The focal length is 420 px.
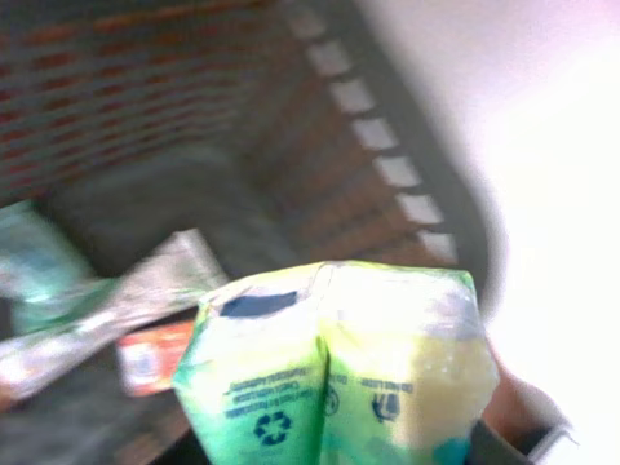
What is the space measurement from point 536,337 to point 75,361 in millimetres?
578

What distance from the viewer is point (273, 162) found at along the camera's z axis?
452 millimetres

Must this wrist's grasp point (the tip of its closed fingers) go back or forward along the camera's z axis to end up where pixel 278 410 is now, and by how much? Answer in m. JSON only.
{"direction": "back", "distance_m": 0.029}

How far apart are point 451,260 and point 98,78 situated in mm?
285

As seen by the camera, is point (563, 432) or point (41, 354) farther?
point (563, 432)

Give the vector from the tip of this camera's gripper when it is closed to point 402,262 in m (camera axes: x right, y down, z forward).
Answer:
(0.075, -0.007, 0.271)

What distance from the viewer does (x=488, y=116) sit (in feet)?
1.63

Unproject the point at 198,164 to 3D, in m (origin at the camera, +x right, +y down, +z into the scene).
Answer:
(-0.125, -0.076, 0.482)

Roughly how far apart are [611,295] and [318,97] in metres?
0.42

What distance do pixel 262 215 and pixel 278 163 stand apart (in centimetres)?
7.7

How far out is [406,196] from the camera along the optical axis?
0.34 metres

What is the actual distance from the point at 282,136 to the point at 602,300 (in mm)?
434

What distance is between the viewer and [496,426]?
615 millimetres

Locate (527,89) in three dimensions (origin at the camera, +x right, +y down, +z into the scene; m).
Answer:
(0.243, -0.159, 0.448)

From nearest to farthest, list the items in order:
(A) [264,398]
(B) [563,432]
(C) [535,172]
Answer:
(A) [264,398]
(C) [535,172]
(B) [563,432]

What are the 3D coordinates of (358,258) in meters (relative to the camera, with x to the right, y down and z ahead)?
(0.049, 0.026, 0.415)

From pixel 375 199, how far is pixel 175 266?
0.656 ft

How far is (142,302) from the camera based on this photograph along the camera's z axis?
37.8 centimetres

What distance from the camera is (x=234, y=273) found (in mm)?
467

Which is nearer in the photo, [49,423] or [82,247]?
[49,423]

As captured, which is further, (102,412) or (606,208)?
(606,208)

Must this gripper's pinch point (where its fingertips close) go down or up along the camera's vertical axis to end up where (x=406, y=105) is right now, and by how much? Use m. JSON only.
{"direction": "up", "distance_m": 0.131}

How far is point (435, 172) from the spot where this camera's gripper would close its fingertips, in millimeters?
254

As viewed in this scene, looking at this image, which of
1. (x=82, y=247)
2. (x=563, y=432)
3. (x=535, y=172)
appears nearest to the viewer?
(x=82, y=247)

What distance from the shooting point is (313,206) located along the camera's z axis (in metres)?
0.43

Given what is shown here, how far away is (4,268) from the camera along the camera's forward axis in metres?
0.35

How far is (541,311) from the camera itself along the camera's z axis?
0.57m
